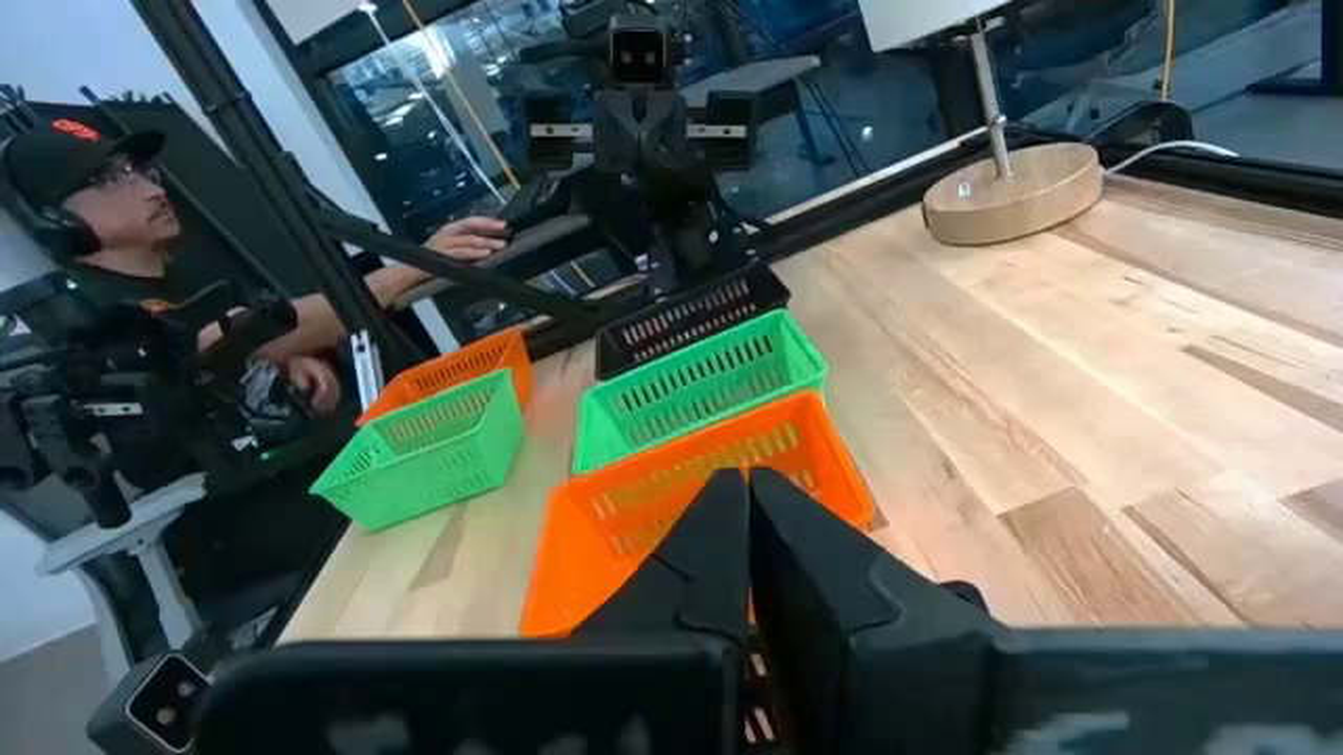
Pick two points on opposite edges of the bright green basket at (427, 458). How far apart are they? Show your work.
Actual size ~ 16.1 cm
Edge pixels: (322, 496), (522, 419)
Apparent size = sqrt((522 - 322)**2 + (496 - 419)**2) = 214 px
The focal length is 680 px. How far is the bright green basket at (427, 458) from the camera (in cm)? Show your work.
Depth = focal length * actual size / apparent size = 680 * 16.1 / 214 = 51.2 cm
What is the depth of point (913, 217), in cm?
67.9
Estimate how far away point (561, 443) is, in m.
0.549
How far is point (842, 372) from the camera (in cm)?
47.4
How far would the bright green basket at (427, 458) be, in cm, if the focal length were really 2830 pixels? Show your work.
Depth = focal length * actual size / apparent size = 2830 * 16.1 / 214 = 212.9 cm
